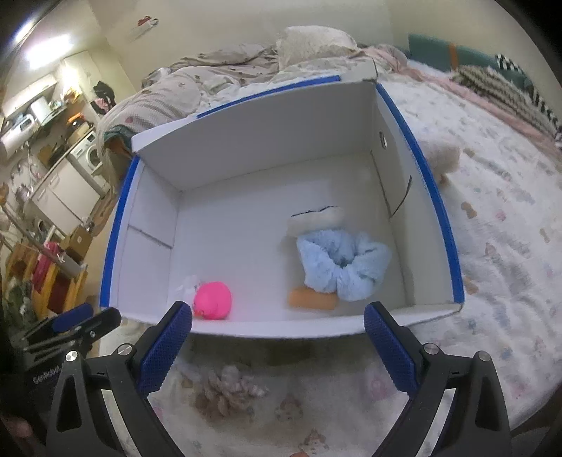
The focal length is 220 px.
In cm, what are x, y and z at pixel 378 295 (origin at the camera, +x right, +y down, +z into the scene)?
(10.8, 5.7, 21.5)

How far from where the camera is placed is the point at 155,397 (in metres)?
0.197

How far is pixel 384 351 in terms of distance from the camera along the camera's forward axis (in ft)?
0.263

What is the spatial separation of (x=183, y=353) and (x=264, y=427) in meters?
0.138

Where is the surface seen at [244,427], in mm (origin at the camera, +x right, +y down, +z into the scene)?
(-37, 194, 165)

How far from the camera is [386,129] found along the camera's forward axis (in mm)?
189

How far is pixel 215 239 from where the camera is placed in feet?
0.976

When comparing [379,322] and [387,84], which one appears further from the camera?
[387,84]

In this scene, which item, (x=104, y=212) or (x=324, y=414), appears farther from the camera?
(x=104, y=212)

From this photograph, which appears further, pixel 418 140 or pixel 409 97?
pixel 409 97

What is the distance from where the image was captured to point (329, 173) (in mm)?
280

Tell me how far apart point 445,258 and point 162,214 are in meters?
0.354

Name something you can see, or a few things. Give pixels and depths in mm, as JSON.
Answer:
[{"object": "light blue plush toy", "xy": [342, 260], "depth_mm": 215}, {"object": "pink rubber duck", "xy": [213, 301], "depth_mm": 228}, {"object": "white cardboard box", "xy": [253, 141], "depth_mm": 258}, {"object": "cream plush toy", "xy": [443, 156], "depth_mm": 205}]

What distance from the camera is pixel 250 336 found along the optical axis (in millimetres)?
123

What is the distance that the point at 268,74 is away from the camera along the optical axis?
0.925m

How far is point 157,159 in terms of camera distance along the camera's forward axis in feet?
0.873

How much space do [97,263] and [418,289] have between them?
1965 mm

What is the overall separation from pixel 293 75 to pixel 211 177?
0.741 meters
